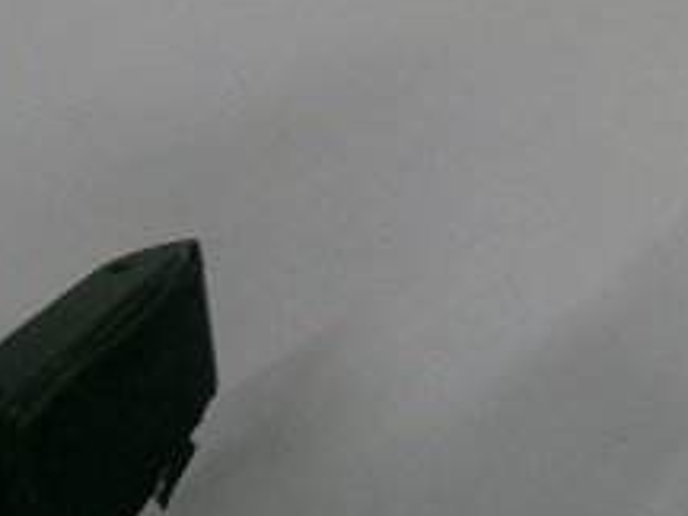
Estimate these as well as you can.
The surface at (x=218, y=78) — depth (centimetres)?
15.7 cm

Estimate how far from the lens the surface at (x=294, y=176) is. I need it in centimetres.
14.3 cm

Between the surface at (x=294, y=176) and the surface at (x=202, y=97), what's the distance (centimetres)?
3.0 cm

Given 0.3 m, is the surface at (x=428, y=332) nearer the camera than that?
yes

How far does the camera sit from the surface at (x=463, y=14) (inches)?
6.4 in

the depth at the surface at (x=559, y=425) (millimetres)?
115 mm

